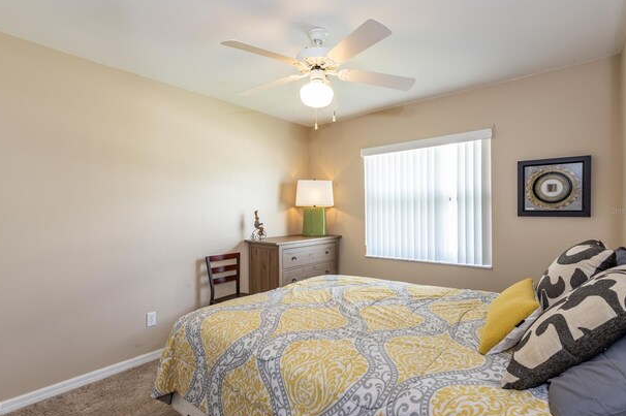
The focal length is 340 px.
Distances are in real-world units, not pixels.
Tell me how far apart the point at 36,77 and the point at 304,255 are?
270 cm

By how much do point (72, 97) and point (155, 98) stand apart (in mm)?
630

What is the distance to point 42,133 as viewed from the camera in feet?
7.79

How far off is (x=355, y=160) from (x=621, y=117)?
2399 millimetres

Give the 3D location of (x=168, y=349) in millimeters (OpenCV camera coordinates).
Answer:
(-808, 795, 1887)

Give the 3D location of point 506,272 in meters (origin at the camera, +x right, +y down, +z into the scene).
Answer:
(1.78, 0.59, 3.06)

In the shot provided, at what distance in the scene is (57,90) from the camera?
2.45 meters

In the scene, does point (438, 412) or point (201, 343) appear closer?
point (438, 412)

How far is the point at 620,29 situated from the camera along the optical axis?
2.15m

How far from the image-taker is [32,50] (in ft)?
7.67

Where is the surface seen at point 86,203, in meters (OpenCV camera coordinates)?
(-1.73, -0.03, 2.58)

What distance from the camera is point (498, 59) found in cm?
257

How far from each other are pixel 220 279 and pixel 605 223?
11.0ft

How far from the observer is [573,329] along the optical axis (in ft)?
3.41

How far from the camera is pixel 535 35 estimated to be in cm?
223

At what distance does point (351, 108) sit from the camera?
3.78 meters

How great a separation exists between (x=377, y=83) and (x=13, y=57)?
2.41 meters

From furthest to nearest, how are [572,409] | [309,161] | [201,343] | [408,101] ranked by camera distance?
1. [309,161]
2. [408,101]
3. [201,343]
4. [572,409]

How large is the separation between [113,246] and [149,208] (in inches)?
16.7

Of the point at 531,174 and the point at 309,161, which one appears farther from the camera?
the point at 309,161

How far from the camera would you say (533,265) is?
292cm

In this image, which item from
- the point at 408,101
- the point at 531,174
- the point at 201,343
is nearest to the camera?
the point at 201,343

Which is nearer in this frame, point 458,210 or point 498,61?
point 498,61
